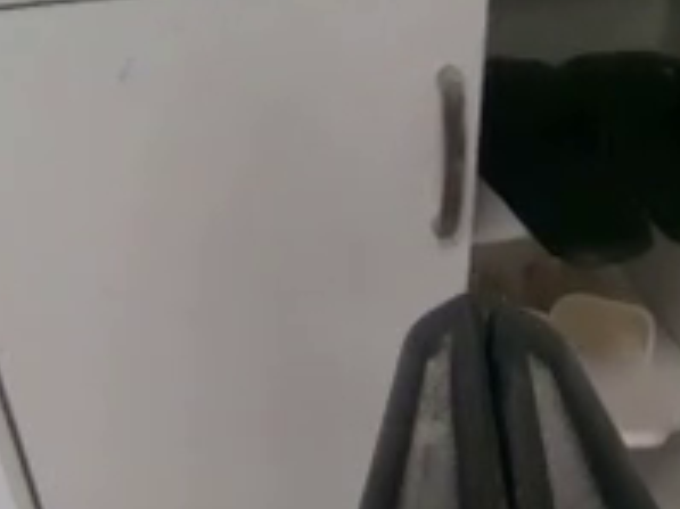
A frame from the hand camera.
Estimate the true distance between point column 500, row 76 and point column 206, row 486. 318 mm.
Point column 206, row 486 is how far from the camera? 583 mm.
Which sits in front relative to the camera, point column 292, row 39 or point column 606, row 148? Point column 292, row 39.
